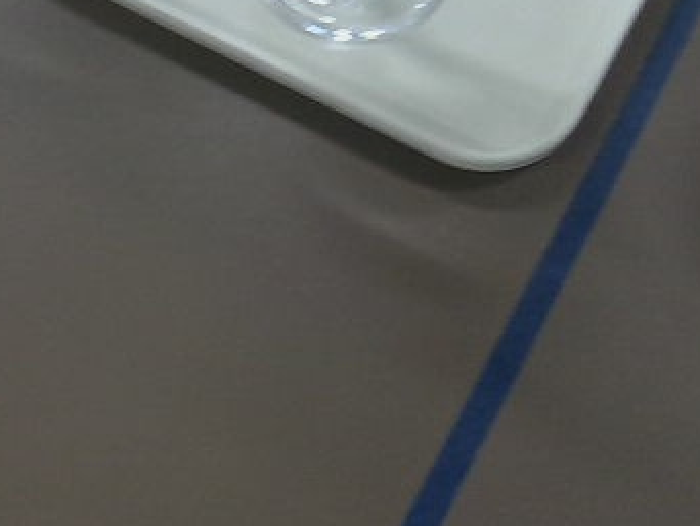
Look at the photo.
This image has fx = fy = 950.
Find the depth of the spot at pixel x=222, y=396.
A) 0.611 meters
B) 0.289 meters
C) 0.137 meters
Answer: B
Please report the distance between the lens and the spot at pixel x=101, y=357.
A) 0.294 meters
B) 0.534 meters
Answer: A
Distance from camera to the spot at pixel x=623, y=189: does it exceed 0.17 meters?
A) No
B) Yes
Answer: B
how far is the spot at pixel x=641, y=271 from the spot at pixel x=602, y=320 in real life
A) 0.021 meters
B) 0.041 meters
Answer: A
